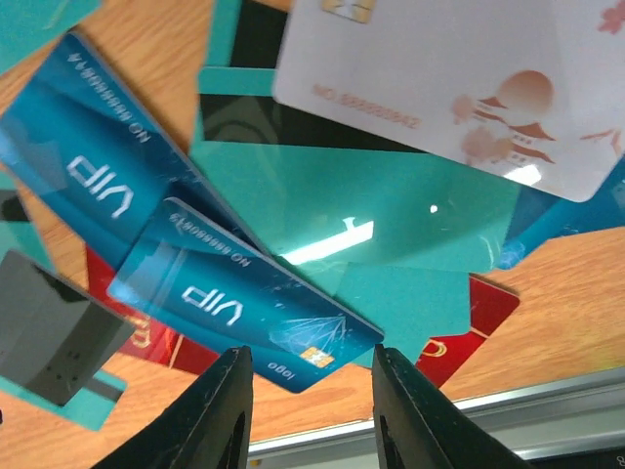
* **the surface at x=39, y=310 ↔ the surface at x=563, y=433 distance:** 219 millimetres.
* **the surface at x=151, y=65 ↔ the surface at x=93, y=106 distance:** 21 millimetres.
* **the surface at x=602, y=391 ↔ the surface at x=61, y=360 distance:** 222 millimetres.
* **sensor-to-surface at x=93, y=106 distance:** 105 millimetres.
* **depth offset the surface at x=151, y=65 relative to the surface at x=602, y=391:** -43 millimetres.
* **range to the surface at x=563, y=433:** 155 millimetres.
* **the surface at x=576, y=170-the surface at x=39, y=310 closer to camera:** The surface at x=576, y=170.
